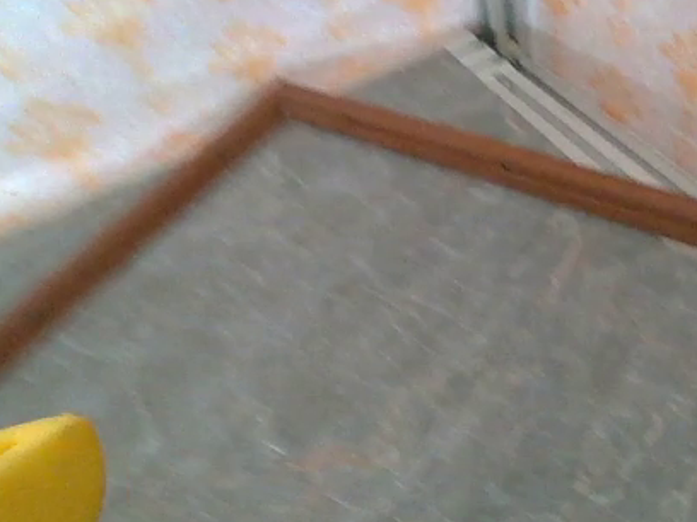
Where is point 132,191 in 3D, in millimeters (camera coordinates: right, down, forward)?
(-144, -48, 468)

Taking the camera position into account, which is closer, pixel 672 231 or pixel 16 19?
pixel 672 231

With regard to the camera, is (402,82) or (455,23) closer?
(402,82)

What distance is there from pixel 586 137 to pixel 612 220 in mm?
79

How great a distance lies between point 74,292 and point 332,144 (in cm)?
18.0

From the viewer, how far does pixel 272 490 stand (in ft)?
0.997

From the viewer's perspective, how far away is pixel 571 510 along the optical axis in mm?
265

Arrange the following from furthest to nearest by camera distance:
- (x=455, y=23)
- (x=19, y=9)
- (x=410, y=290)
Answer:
(x=455, y=23)
(x=19, y=9)
(x=410, y=290)

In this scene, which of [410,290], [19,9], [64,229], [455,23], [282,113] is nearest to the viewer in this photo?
[410,290]

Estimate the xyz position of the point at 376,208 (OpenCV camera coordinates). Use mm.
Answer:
(18, -32, 403)

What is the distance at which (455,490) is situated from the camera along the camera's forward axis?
28.3 cm

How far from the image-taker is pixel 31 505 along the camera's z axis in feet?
0.288

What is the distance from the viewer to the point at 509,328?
32.7 centimetres

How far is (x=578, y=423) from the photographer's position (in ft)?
0.940

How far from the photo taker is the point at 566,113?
430 mm

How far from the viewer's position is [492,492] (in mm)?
278

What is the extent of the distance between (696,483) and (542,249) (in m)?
0.138

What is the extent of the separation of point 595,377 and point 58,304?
0.293 metres

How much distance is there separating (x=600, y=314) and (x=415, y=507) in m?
0.126

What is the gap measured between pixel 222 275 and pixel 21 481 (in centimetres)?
31.3

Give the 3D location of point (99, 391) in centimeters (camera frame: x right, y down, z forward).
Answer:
(-12.4, 6.5, 36.2)

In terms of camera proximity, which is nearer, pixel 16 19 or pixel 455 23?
pixel 16 19

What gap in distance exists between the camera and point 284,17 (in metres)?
0.484
